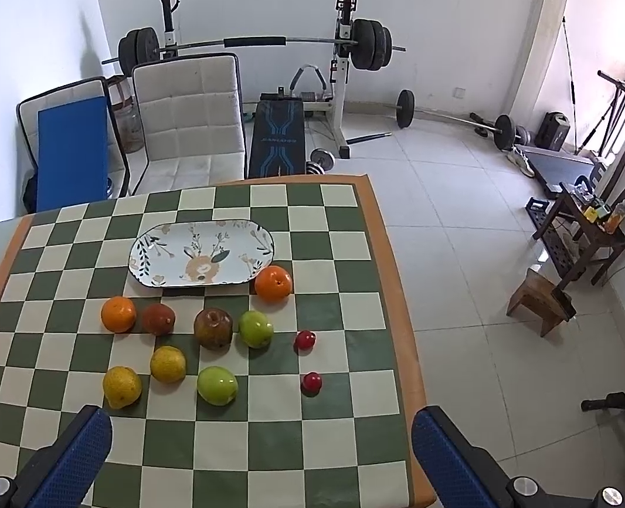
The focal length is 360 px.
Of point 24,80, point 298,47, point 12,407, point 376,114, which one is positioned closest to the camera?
point 12,407

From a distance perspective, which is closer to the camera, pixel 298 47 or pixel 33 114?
pixel 33 114

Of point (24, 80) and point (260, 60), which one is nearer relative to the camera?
point (24, 80)

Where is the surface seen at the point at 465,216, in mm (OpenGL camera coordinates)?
(878, 235, -1942)

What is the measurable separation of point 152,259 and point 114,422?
0.318 m

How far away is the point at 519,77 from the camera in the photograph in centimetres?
230.4

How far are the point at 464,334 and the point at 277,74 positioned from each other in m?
1.941

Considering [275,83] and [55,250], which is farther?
[275,83]

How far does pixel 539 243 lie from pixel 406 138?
1140 millimetres

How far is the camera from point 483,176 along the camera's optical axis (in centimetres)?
224.3

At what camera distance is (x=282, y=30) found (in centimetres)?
200.2

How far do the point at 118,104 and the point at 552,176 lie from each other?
9.937 feet

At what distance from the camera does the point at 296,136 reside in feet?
6.344

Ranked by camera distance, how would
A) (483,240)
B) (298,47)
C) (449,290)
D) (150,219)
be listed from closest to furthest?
(150,219) → (449,290) → (483,240) → (298,47)

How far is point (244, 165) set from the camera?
136.8 cm

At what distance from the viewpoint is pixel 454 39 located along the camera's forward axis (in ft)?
7.013

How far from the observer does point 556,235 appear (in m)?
1.934

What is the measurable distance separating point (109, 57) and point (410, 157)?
209.0cm

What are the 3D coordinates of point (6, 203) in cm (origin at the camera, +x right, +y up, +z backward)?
(-111.2, 24.0, -98.1)

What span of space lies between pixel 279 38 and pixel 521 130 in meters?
2.001

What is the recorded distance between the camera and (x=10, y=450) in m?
0.373

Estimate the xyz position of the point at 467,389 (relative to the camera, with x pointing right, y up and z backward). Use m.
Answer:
(0.638, -0.513, -1.281)

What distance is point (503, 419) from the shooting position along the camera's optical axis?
1.206 m
